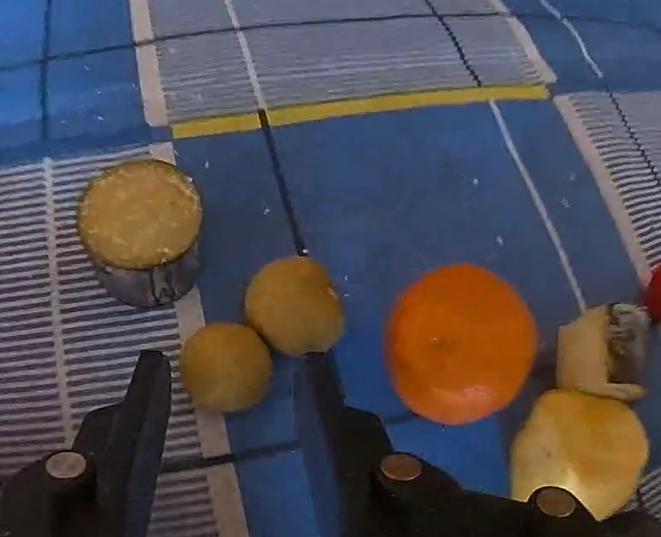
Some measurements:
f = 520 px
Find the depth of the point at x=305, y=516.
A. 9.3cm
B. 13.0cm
B
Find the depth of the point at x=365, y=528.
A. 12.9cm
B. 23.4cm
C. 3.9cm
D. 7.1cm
D
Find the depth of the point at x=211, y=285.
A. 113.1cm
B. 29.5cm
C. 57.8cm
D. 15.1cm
D
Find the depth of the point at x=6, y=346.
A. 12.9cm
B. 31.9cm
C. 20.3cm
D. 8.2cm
A
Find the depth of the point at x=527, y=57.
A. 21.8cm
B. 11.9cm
A
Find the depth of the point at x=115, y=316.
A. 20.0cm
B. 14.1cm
B
